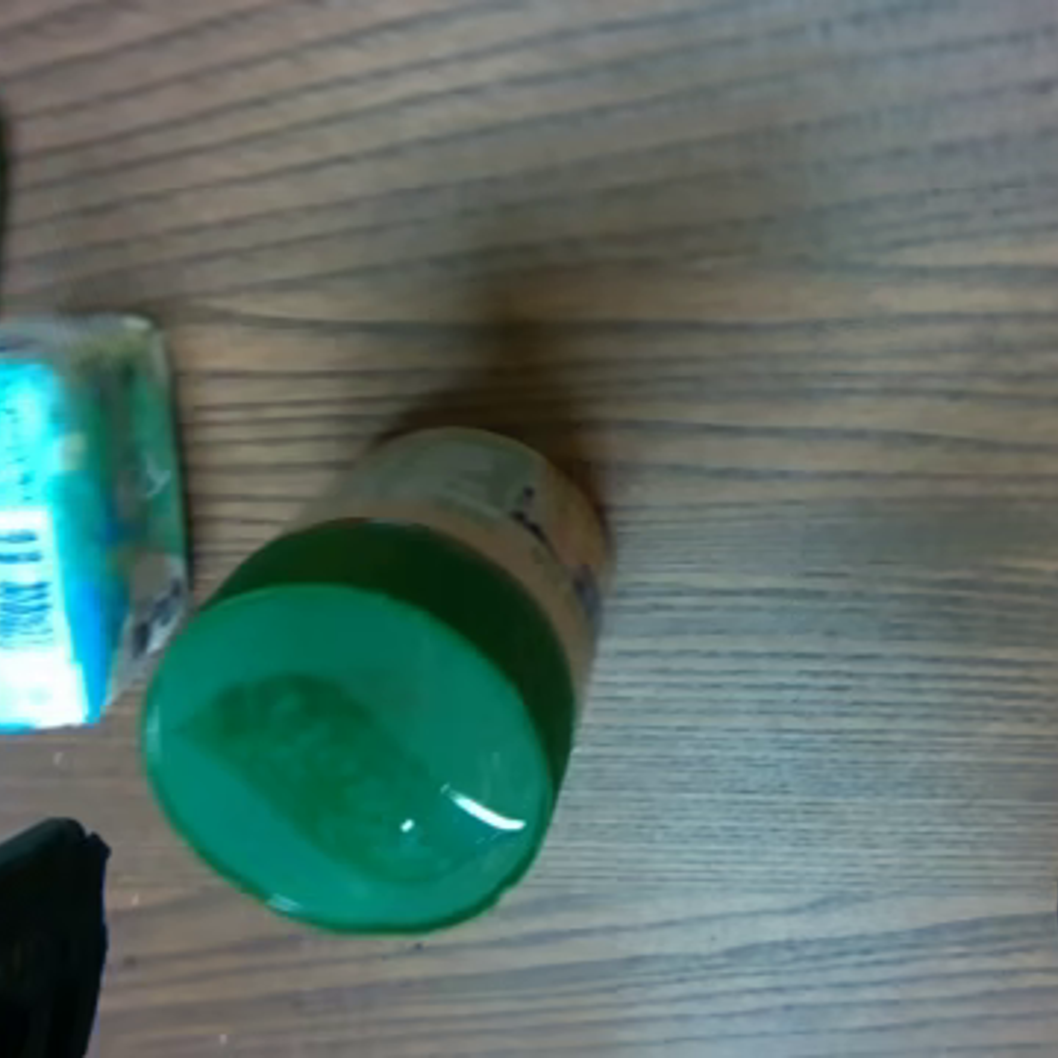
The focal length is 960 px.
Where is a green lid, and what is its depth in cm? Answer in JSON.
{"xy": [354, 724], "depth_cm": 14.2}
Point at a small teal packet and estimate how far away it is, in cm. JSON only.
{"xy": [45, 395], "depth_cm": 16.8}
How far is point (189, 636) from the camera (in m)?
0.141
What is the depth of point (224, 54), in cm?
18.8
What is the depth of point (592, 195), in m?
0.191
